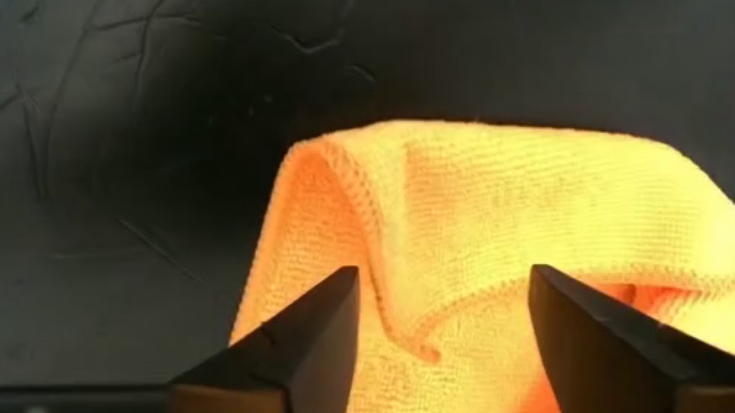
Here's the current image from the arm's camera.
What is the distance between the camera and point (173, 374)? Depth: 13.0 cm.
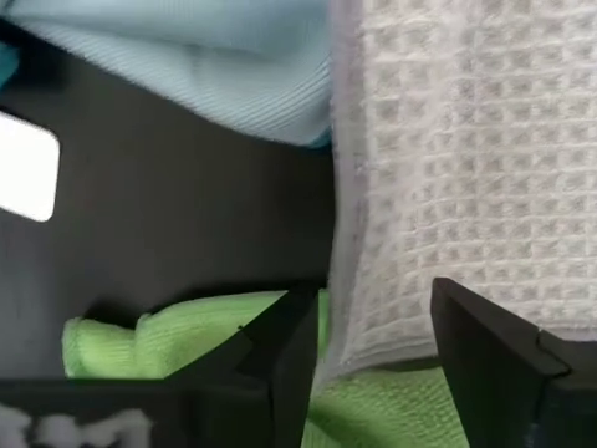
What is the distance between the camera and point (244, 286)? Depth: 15.0 cm.
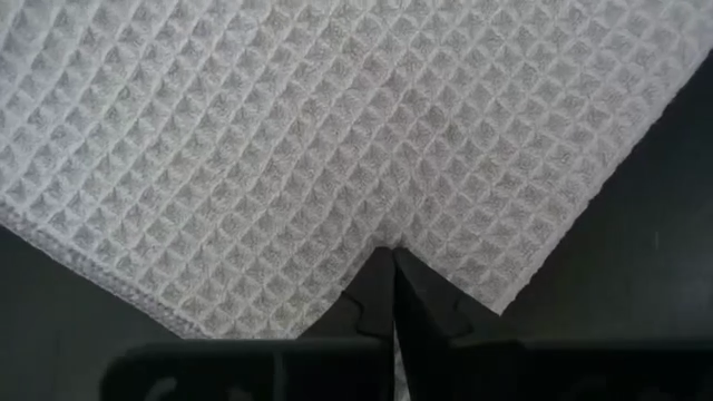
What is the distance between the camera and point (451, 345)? Depth: 5.6 cm.
